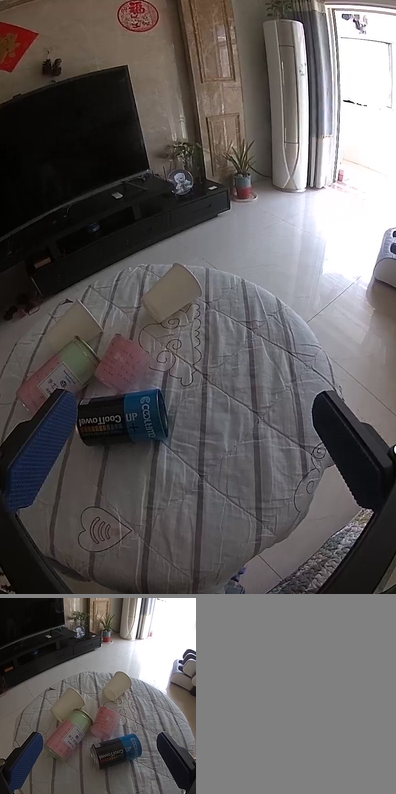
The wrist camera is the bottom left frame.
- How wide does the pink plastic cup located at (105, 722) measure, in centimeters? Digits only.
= 6.1
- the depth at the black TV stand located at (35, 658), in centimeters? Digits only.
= 155.9
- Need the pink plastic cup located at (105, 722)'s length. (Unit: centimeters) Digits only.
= 8.8
